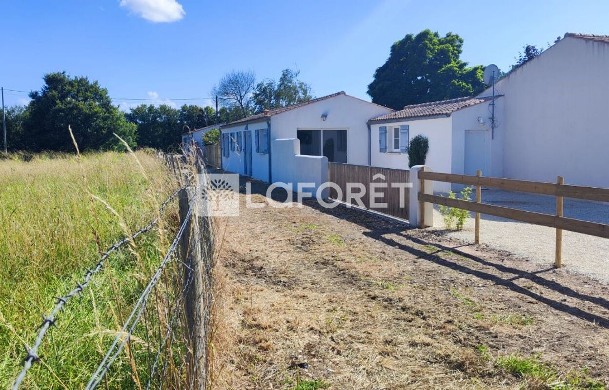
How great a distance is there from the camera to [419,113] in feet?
58.5

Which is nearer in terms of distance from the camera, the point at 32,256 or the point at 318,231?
the point at 32,256

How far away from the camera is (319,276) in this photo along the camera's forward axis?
632 centimetres

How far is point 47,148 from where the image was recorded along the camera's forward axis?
33.8 m

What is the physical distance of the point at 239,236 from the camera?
8.89 metres

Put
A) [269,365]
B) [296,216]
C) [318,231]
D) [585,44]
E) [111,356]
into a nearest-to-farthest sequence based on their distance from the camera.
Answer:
[111,356] < [269,365] < [318,231] < [296,216] < [585,44]

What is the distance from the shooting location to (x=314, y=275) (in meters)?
6.35

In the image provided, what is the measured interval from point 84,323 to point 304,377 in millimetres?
1749

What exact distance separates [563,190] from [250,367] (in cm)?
493

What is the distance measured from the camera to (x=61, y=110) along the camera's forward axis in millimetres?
33469

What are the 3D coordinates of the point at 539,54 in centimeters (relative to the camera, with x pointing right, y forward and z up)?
(786, 1532, 468)

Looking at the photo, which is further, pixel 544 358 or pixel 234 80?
pixel 234 80

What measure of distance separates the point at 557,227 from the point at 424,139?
11071mm

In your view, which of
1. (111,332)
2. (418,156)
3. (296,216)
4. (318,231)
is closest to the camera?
(111,332)

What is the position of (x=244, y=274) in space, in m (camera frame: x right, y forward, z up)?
(-0.83, 6.41, -1.11)

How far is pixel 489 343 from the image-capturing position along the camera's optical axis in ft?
13.5

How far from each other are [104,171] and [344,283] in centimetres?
707

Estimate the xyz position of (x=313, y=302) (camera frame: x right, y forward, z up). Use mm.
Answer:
(104, 5293, -1241)

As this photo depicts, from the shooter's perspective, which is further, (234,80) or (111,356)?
(234,80)

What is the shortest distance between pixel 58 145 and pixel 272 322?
3449 centimetres

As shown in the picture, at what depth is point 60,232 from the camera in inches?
197

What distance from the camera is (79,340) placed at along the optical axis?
10.0 ft

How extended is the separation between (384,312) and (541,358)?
1.58m
